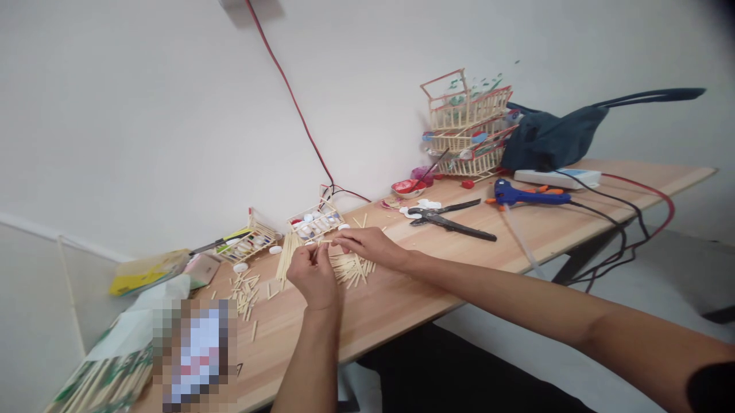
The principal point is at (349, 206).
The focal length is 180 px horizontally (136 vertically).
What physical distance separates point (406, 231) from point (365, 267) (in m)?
0.147

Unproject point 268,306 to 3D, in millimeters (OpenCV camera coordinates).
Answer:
(-157, 259, 354)

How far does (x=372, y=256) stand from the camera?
0.288 meters

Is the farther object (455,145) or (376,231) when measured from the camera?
(455,145)

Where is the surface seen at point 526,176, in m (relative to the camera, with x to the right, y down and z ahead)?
(0.432, -0.098, 0.443)

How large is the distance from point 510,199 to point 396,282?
32.4 cm

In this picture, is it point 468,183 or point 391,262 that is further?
point 468,183

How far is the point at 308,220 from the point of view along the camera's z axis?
0.501 meters

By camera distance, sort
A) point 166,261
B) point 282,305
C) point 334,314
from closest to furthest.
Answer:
point 334,314
point 282,305
point 166,261

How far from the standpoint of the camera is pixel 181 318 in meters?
0.354

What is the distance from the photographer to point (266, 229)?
0.479m

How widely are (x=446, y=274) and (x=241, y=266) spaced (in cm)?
46.3

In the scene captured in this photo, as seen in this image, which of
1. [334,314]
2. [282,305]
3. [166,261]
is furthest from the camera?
[166,261]

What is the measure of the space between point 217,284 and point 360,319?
38.8 centimetres

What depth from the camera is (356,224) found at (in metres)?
0.507

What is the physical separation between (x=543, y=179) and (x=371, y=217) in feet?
1.332

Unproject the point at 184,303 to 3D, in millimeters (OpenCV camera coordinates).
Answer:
(-320, 250, 353)

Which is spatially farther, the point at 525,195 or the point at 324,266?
the point at 525,195

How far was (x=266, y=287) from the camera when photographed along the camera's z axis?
40.0 cm

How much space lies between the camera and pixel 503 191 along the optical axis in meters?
0.397

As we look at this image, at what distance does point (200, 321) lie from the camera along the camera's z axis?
35.1cm

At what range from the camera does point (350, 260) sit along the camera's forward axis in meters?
0.391

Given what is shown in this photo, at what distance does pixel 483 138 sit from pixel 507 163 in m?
0.138
